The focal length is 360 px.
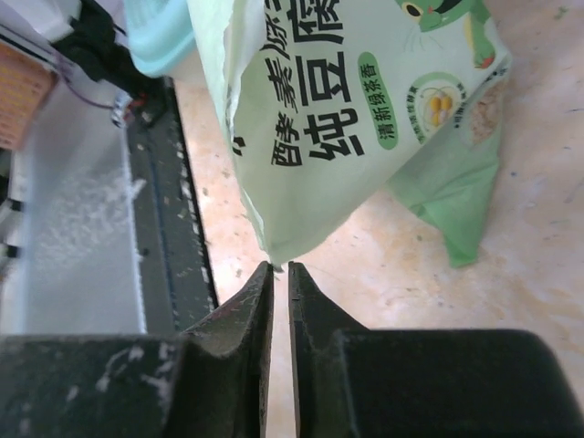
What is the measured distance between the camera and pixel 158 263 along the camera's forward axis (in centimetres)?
47.0

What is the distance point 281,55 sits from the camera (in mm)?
155

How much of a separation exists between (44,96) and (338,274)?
3.101ft

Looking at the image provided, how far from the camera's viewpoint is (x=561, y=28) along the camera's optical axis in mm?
264

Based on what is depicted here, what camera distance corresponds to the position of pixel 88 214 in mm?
612

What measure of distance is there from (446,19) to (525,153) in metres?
0.123

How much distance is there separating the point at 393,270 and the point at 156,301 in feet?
1.009

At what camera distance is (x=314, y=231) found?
16.5cm

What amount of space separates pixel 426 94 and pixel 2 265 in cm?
90.9

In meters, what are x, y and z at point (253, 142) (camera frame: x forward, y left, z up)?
(0.139, 0.015, 0.031)

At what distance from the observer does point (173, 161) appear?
51.2 centimetres

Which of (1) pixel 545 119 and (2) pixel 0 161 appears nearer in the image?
(1) pixel 545 119

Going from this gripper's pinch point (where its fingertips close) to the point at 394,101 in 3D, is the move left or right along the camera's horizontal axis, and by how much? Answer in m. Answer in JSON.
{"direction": "right", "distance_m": 0.055}

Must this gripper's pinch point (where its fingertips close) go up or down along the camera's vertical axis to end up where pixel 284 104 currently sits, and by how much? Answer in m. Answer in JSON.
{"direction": "up", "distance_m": 0.070}

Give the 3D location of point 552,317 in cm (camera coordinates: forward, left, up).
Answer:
(22.7, -16.7, -6.1)

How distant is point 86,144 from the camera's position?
691 millimetres

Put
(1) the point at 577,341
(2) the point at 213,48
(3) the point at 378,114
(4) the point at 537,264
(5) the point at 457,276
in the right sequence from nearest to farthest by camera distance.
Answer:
(2) the point at 213,48
(3) the point at 378,114
(1) the point at 577,341
(4) the point at 537,264
(5) the point at 457,276

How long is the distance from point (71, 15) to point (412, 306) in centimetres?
55.2

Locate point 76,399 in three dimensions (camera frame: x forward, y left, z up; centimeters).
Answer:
(3.0, 1.9, -1.5)

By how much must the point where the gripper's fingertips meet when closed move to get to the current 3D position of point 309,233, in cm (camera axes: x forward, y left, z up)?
(1.4, -1.2, 1.5)

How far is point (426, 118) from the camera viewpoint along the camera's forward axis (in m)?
0.180

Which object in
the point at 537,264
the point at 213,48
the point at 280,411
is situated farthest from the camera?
the point at 280,411

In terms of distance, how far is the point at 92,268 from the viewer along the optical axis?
563 mm

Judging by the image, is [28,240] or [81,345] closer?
[81,345]

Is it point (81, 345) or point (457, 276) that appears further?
point (457, 276)

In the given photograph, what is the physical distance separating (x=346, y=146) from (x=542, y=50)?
21.0 cm

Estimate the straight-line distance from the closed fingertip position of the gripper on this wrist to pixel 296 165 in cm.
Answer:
4.6
